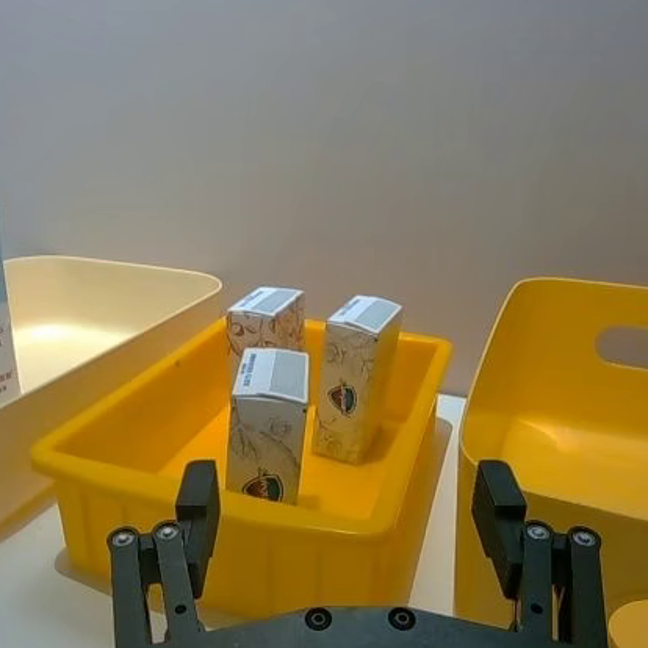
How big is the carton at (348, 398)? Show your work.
True size: about 11.2 cm
Edges: (337, 460), (368, 297)
Apparent size = sqrt((368 - 337)^2 + (460 - 297)^2) = 166 px
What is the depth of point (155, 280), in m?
0.595
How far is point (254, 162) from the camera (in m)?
0.527
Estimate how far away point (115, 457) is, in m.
0.351
